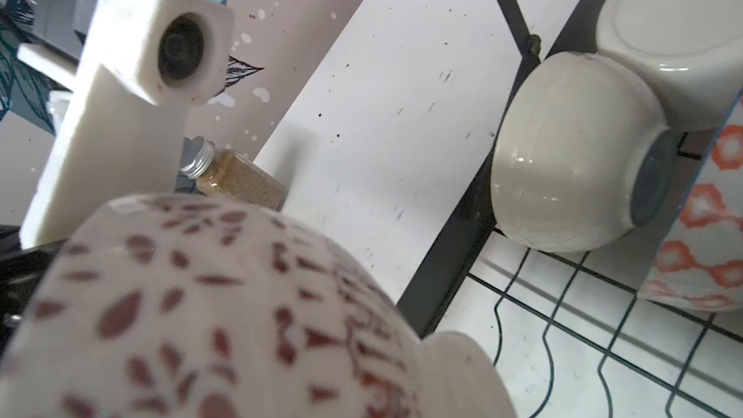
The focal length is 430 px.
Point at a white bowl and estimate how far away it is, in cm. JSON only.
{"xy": [587, 143], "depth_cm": 21.4}
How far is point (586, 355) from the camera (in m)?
0.253
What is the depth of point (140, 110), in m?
0.135
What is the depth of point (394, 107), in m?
0.480
